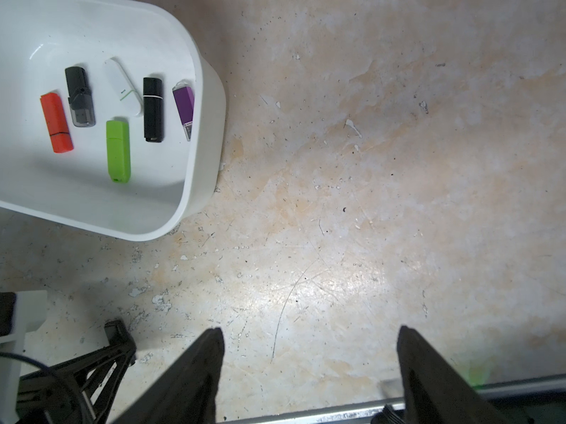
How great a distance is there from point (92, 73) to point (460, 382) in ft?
1.176

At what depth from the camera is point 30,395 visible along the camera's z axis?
19.9 cm

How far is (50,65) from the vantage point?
264 mm

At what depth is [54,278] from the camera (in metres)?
0.306

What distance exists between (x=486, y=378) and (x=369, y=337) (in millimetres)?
118

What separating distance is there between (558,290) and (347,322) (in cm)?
19.3

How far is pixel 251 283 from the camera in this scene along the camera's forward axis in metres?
0.258

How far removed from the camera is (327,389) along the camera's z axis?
258 mm

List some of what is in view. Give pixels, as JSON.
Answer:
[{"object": "white storage box", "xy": [208, 121]}]

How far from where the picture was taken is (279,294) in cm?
25.3

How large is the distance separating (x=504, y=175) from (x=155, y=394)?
0.904 ft

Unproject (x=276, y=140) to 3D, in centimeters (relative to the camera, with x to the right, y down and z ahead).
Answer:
(-0.6, -6.5, 23.2)

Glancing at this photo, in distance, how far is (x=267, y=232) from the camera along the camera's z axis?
0.247 meters

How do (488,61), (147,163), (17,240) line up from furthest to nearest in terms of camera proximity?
(17,240) > (147,163) > (488,61)

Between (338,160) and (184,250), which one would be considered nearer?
(338,160)

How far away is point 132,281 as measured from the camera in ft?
0.939

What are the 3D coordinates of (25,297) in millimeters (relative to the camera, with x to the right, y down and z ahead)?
(-201, 62, 202)

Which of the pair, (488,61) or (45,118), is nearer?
(488,61)
